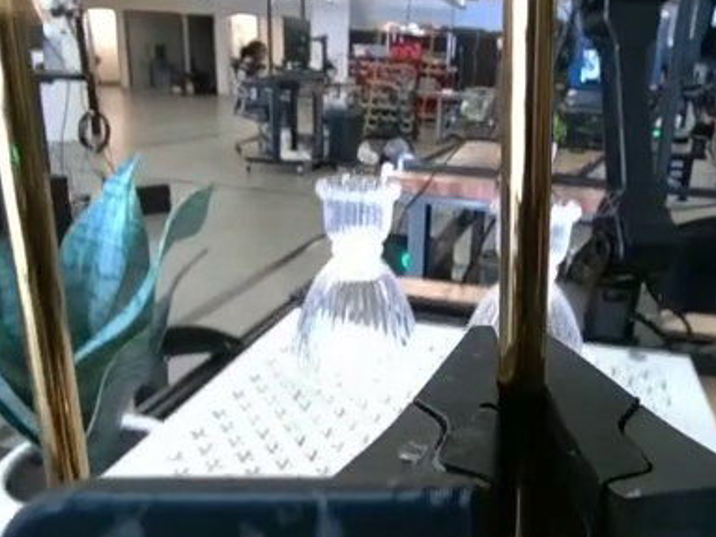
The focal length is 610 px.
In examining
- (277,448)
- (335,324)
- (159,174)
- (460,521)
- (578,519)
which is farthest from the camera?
(159,174)

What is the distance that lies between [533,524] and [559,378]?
21mm

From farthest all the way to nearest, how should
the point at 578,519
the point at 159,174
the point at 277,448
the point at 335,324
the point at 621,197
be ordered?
the point at 159,174 > the point at 621,197 > the point at 335,324 > the point at 277,448 > the point at 578,519

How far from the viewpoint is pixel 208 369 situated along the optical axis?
0.619 metres

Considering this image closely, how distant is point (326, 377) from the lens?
0.298 metres

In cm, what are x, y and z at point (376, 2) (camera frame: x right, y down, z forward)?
(14.2, -195.7, 445.9)

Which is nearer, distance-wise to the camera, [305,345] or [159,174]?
[305,345]

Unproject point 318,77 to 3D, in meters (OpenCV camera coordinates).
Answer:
(-0.278, -1.405, 4.534)

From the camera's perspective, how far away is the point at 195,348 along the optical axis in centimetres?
62.0

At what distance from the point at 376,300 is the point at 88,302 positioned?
0.169 metres

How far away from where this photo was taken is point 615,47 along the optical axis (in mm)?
577

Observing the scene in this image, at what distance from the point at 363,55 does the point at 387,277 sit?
14.541 ft

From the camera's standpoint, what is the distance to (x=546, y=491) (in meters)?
0.077

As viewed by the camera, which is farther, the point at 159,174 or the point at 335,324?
the point at 159,174

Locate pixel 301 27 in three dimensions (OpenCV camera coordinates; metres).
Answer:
(-0.419, -1.851, 4.729)

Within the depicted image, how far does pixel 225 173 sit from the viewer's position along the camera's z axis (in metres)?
4.520

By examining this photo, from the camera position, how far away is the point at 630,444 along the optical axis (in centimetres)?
6.1

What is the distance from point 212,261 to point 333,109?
163.7 centimetres

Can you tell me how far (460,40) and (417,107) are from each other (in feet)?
1.823

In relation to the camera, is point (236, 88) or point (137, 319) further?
point (236, 88)

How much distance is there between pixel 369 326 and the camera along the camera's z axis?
0.300 m

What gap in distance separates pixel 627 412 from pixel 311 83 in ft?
15.669

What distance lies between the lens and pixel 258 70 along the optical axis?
471.9 cm
